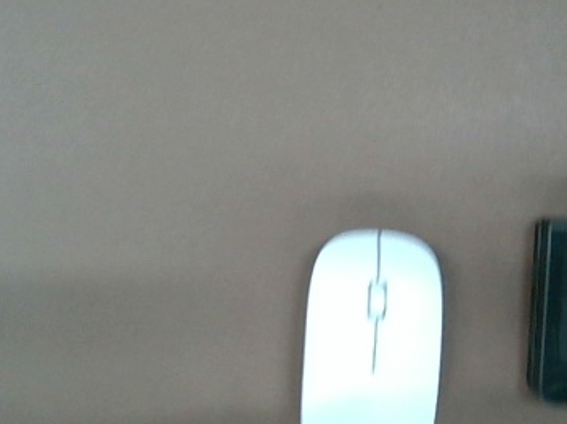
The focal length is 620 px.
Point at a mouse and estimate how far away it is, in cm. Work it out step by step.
Location: (375, 315)
Edges: (305, 355), (439, 363)
Size in the image = √((439 − 305)² + (363 − 355)²) = 134 px
True size ≈ 5.6 cm
Depth = focal length × true size / size in the image = 620 × 5.6 / 134 = 25.9 cm
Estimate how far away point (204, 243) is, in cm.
27.1
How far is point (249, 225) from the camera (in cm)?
27.2
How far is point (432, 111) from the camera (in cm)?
27.4
